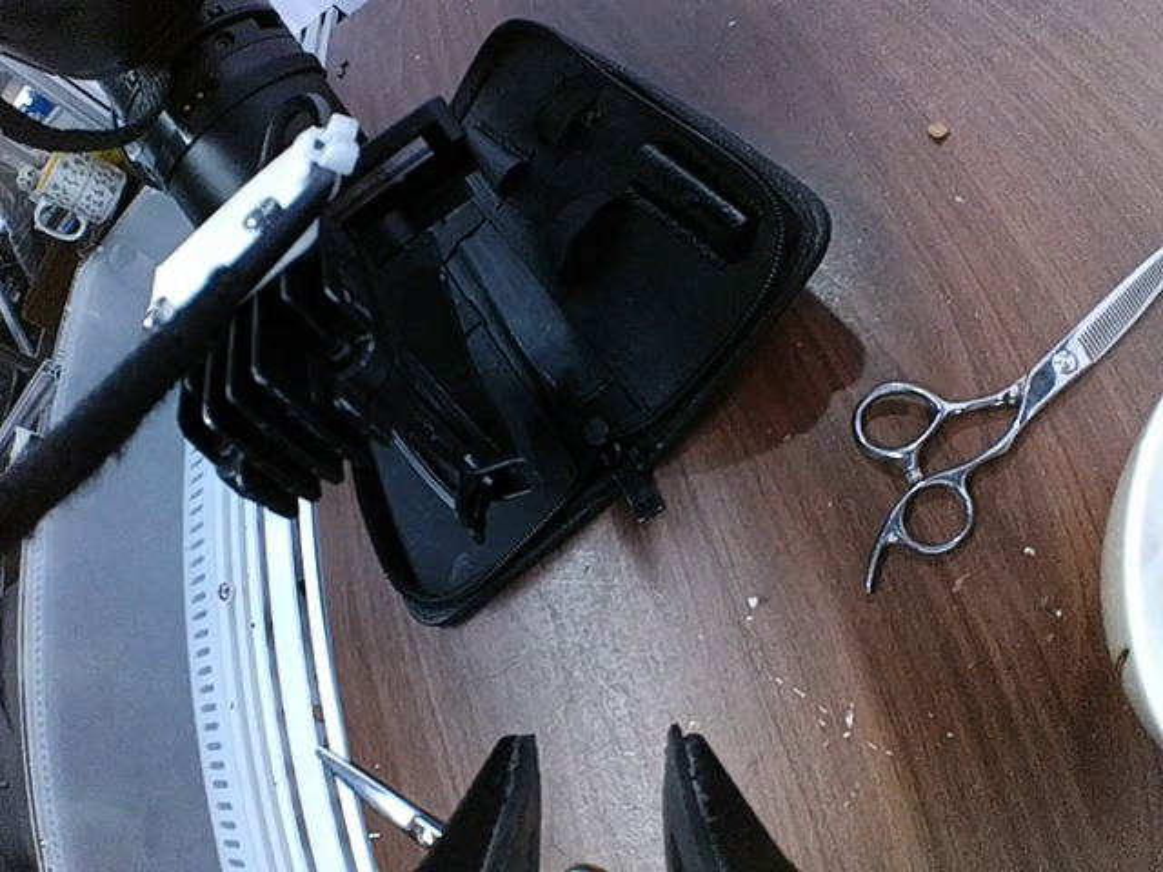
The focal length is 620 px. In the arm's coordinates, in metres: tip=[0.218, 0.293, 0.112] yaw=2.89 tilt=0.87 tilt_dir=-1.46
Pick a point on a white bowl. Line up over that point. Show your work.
White bowl: at (1120, 582)
Going straight down, the gripper lands at: (726, 714)
Gap right in the picture ≈ 0.104 m
Gap up in the picture ≈ 0.021 m
Picture right, in the arm's axes = (cos(yaw), sin(yaw)) = (cos(2.89), sin(2.89)) = (-0.969, 0.249)
Picture up, in the arm's axes = (-sin(yaw), cos(yaw)) = (-0.249, -0.969)
Move = gap right × picture right + gap up × picture up = 0.104 × (-0.969, 0.249) + 0.021 × (-0.249, -0.969) = (-0.106, 0.006) m
New position = tip + move = (0.218, 0.293) + (-0.106, 0.006) = (0.112, 0.299) m
Length of the move = √((-0.106)² + 0.006²) = 0.106 m
Lined up to begin with (within 0.02 m)? 0.106 ≥ 0.02, so no
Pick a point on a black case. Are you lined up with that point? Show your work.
Black case: at (624, 249)
Going straight down, the gripper lands at: (726, 714)
Gap right in the picture ≈ -0.019 m
Gap up in the picture ≈ 0.160 m
Picture right, in the arm's axes = (cos(yaw), sin(yaw)) = (cos(2.89), sin(2.89)) = (-0.969, 0.249)
Picture up, in the arm's axes = (-sin(yaw), cos(yaw)) = (-0.249, -0.969)
Move = gap right × picture right + gap up × picture up = -0.019 × (-0.969, 0.249) + 0.160 × (-0.249, -0.969) = (-0.021, -0.160) m
New position = tip + move = (0.218, 0.293) + (-0.021, -0.160) = (0.197, 0.133) m
Length of the move = √((-0.021)² + (-0.160)²) = 0.161 m
Lined up (within 0.02 m)? 0.161 ≥ 0.02, so no
